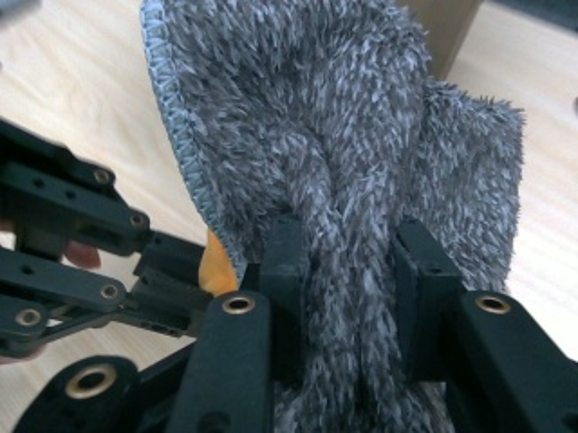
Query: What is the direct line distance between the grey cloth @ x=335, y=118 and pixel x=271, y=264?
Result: Approximately 4.5 cm.
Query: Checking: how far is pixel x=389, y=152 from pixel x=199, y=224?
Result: I get 19.9 cm.
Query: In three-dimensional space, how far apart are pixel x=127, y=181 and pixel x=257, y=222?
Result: Roughly 23.2 cm.
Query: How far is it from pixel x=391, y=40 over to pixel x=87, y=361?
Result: That's roughly 10.0 cm.
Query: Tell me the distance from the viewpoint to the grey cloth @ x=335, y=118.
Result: I'd estimate 10.1 cm.
